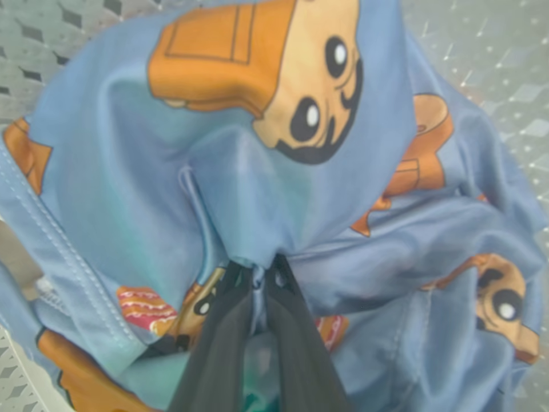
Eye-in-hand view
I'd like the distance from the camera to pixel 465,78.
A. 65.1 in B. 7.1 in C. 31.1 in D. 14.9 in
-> B
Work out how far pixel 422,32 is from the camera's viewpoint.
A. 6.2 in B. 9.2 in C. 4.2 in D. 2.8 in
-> A
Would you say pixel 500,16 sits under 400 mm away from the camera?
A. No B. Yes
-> B
